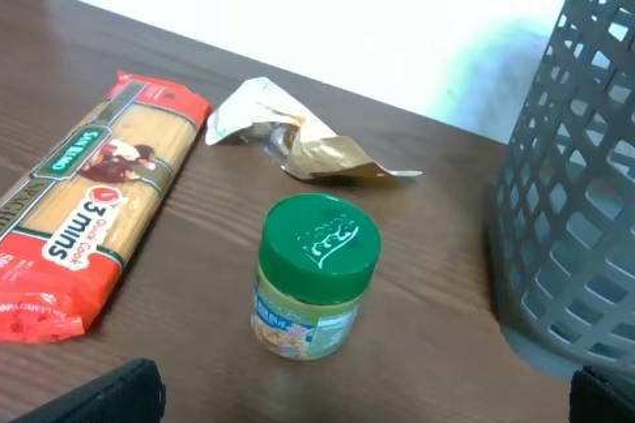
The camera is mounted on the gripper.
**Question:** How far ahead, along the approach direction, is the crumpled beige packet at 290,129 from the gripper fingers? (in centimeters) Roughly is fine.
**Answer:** 34 centimeters.

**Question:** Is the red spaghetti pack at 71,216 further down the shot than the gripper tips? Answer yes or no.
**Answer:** No.

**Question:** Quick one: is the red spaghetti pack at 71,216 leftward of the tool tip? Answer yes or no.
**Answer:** yes

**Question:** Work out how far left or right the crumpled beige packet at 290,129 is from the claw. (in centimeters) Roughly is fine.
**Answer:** Estimate: 7 centimeters left.

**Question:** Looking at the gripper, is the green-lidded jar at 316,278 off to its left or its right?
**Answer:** I'd say left.

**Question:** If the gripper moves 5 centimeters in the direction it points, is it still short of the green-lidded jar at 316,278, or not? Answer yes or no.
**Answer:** yes

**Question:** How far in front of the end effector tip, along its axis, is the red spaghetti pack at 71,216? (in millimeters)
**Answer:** Roughly 171 millimeters.

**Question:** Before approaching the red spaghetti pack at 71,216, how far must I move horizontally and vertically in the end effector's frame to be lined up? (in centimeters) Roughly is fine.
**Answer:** It's 18 centimeters left and 3 centimeters down.

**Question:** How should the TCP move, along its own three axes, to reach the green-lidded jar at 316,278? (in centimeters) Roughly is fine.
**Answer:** Move the gripper 2 centimeters left, 4 centimeters down and 11 centimeters forward.

